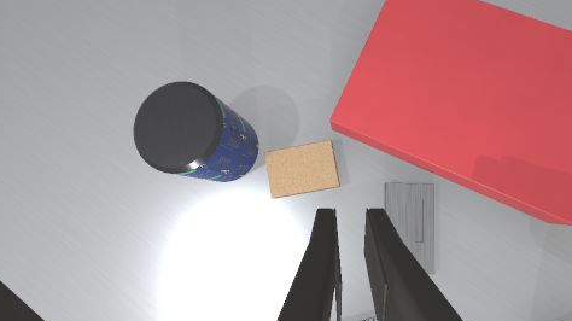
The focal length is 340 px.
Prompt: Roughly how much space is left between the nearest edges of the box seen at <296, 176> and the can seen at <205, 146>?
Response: 1.2 cm.

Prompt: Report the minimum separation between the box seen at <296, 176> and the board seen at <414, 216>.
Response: 4.5 cm.

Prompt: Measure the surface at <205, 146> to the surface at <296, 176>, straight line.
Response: 10.5 cm.

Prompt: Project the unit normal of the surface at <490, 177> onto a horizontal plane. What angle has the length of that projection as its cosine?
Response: 90 degrees.

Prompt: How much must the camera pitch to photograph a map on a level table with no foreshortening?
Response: 13 degrees.

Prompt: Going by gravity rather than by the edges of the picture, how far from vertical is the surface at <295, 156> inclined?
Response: 90 degrees.

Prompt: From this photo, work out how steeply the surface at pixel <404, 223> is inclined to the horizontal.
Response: 0 degrees.

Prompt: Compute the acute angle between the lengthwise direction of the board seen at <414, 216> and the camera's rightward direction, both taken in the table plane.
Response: 87 degrees.

